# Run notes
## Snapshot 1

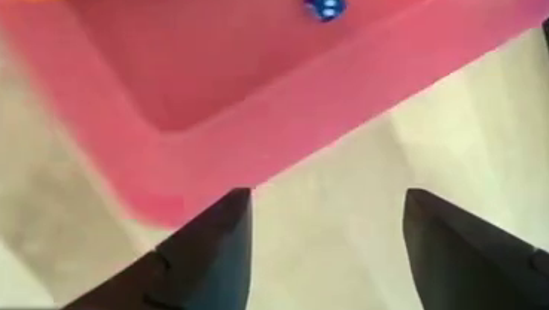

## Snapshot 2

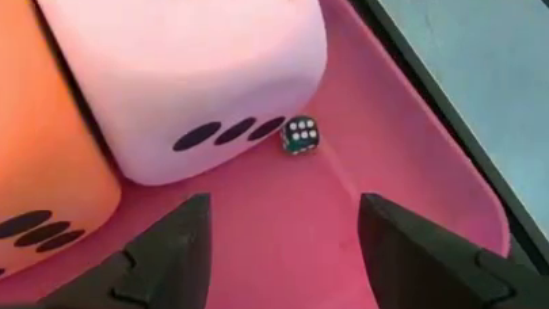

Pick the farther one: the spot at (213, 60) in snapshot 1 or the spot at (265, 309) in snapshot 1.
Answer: The spot at (265, 309) in snapshot 1.
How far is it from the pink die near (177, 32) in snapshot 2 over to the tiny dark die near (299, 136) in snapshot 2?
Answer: 8.9 cm.
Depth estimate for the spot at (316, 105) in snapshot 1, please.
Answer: 20.7 cm.
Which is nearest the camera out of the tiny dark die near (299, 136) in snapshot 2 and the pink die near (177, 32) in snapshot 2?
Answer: The pink die.
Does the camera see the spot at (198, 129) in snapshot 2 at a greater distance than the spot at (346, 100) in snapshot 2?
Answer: No.
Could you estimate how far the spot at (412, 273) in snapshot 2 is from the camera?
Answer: 8.1 cm.
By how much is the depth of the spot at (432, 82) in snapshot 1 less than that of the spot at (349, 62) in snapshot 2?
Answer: 3.9 cm.
